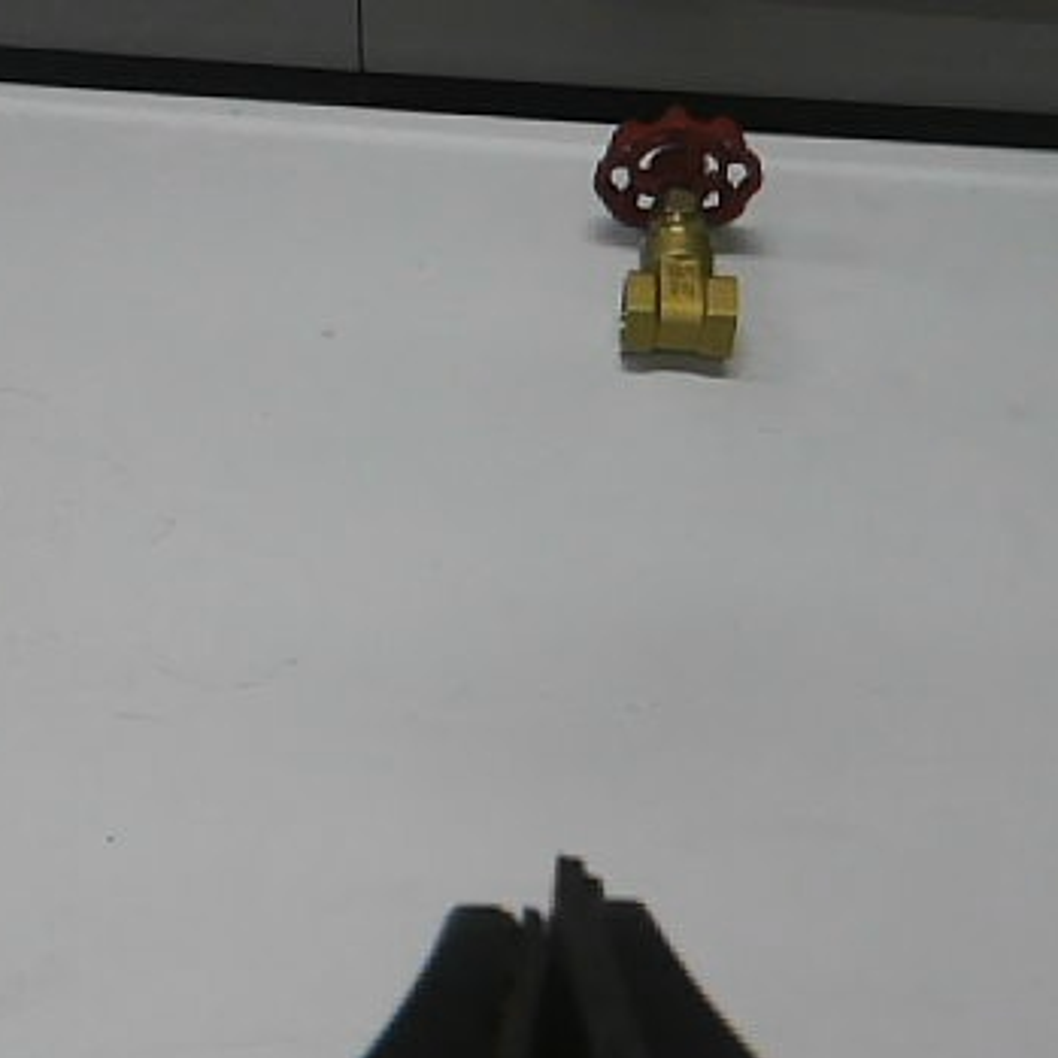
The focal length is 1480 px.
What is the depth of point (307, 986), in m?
0.333
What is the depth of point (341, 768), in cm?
36.7
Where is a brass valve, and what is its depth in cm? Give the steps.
Pixel: (677, 174)
Edges: (665, 349), (682, 110)
Span in the image = sqrt((682 - 665)^2 + (349 - 110)^2) = 240 px
Actual span: about 7.5 cm
Distance = focal length * actual span / span in the image = 1480 * 7.5 / 240 = 46.2 cm
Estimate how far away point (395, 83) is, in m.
0.544
